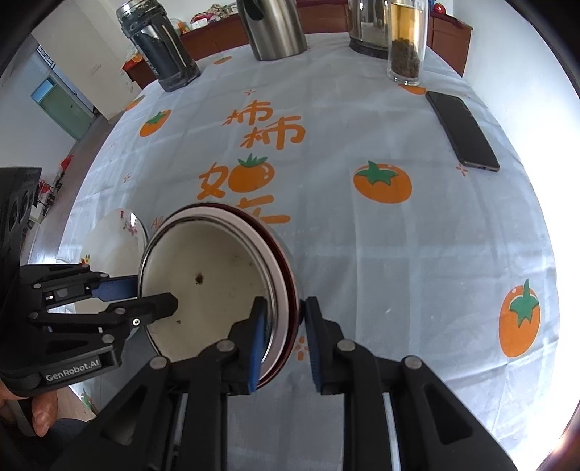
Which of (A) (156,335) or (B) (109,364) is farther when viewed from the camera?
(A) (156,335)

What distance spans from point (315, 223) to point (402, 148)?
0.476 feet

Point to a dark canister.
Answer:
(159, 50)

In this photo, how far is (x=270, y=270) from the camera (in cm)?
10.6

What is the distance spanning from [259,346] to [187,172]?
271 millimetres

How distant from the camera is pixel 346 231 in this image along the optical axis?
19.9 cm

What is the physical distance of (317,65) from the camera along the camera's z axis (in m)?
0.318

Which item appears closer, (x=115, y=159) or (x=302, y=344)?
(x=302, y=344)

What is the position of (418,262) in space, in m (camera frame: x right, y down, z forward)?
(0.121, 0.013, 0.174)

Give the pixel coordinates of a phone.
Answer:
(462, 130)

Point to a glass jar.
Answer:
(404,47)

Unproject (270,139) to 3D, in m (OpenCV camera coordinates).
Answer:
(-0.016, -0.139, 0.260)

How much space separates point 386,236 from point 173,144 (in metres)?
0.353

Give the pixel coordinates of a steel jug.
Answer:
[275,28]

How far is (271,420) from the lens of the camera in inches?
6.10

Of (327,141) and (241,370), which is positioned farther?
(327,141)

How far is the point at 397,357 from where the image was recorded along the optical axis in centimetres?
15.2

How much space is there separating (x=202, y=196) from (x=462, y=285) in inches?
11.82

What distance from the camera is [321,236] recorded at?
20.3 cm

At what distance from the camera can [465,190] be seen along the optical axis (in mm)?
182

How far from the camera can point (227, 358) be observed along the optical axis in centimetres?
7.2
